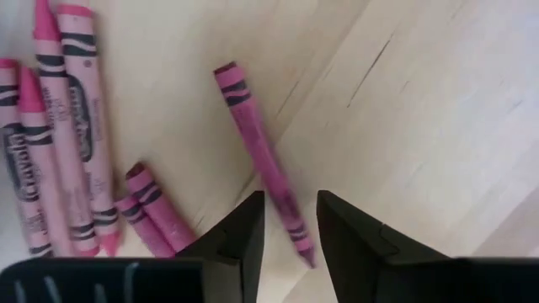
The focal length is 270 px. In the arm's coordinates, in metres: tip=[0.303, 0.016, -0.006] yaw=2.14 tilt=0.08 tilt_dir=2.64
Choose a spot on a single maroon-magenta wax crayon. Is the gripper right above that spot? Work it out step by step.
Single maroon-magenta wax crayon: at (262, 164)
Spot straight below the gripper: (294, 197)
Gap right in the picture: about -0.013 m
Gap up in the picture: about 0.015 m
Picture right, in the arm's axes = (cos(yaw), sin(yaw)) = (cos(2.14), sin(2.14)) = (-0.539, 0.842)
Picture up, in the arm's axes = (-sin(yaw), cos(yaw)) = (-0.842, -0.539)
Move = gap right * picture right + gap up * picture up = -0.013 * (-0.539, 0.842) + 0.015 * (-0.842, -0.539) = (-0.006, -0.019) m
New position = tip + move = (0.303, 0.016) + (-0.006, -0.019) = (0.297, -0.003) m
Distance to move = sqrt((-0.006)^2 + (-0.019)^2) = 0.01992 m
Lined up (within 0.02 m)? 0.01992 < 0.02, so yes
